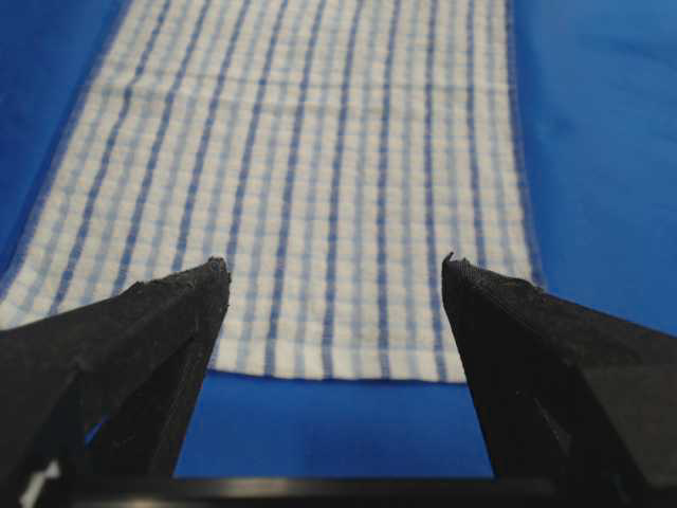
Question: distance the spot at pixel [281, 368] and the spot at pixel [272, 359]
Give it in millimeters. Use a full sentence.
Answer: A straight line from the spot at pixel [281, 368] to the spot at pixel [272, 359] would be 7 millimeters long.

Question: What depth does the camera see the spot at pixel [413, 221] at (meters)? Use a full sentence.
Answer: From the viewpoint of this photo, the spot at pixel [413, 221] is 0.363 meters away.

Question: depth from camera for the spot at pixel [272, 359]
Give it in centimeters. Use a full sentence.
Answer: The spot at pixel [272, 359] is at a depth of 31.5 centimeters.

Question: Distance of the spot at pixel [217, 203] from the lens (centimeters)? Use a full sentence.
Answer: Relative to the camera, the spot at pixel [217, 203] sits at a depth of 36.5 centimeters.

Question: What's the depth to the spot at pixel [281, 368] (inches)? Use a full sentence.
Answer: The spot at pixel [281, 368] appears at a camera distance of 12.3 inches.

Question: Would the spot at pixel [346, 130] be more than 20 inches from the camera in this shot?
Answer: no

